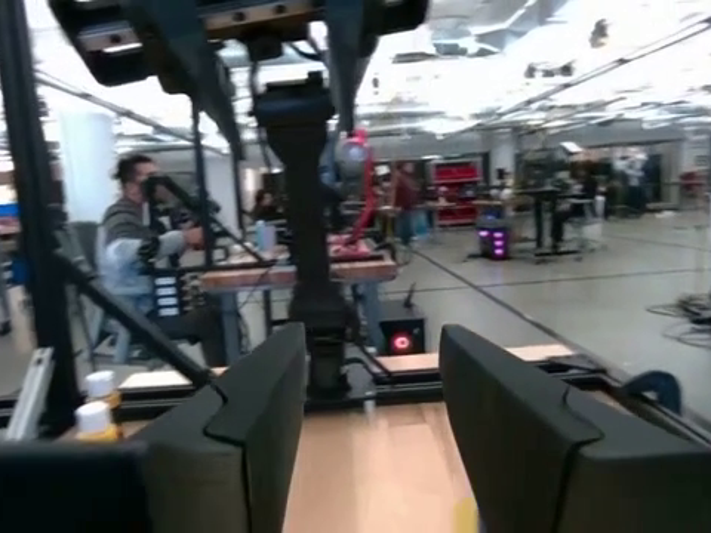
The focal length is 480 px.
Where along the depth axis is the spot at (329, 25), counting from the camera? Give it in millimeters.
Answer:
It's about 217mm away.
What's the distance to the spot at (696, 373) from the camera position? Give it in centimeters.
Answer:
It's about 269.1cm away.
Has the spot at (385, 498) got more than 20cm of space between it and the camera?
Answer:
yes
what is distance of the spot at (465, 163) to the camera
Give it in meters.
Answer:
It's about 5.592m away.
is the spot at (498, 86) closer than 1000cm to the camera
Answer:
yes
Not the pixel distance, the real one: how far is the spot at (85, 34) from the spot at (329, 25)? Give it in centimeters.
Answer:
11.3cm or so.
